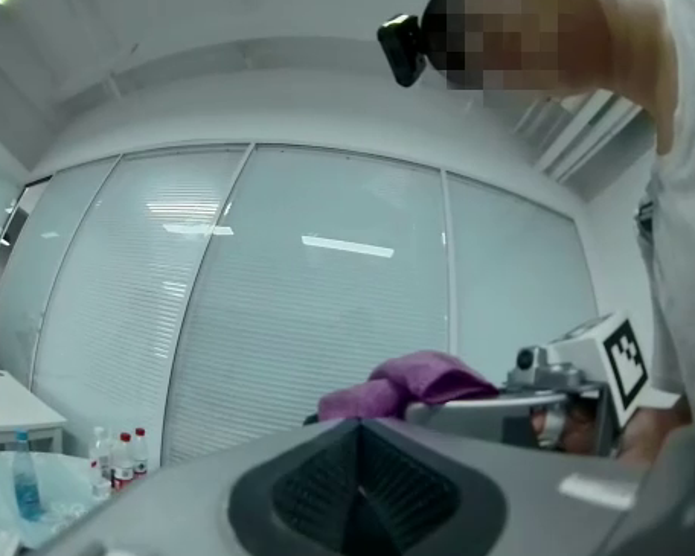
Operator: Is the surface at (206, 166) more distant from the camera than 19 inches? Yes or no?
Robot: Yes
Operator: Is the surface at (329, 180) more distant from the camera than 20 inches? Yes or no?
Robot: Yes
Operator: Is the surface at (560, 305) more distant from the camera than 20 inches? Yes or no?
Robot: Yes
Operator: Is the surface at (299, 154) more distant from the camera than 32 inches? Yes or no?
Robot: Yes
Operator: Is the surface at (310, 111) more distant from the camera than 80 inches? Yes or no?
Robot: No
Operator: Is the surface at (485, 500) more distant from the camera than 0.9 inches? Yes or no?
Robot: Yes
